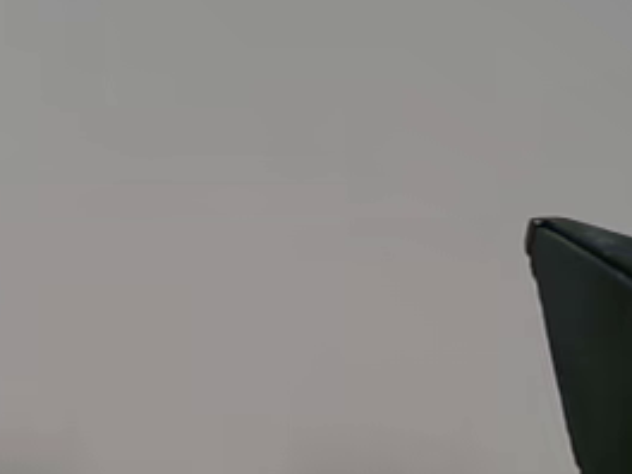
point (x=75, y=405) camera depth: 19.1 centimeters
point (x=587, y=154) camera depth: 29.7 centimeters
point (x=283, y=180) camera depth: 26.0 centimeters
point (x=199, y=283) camera depth: 22.5 centimeters
point (x=63, y=142) camera depth: 25.4 centimeters
point (x=116, y=3) camera depth: 31.7 centimeters
point (x=118, y=405) distance from viewpoint: 19.3 centimeters
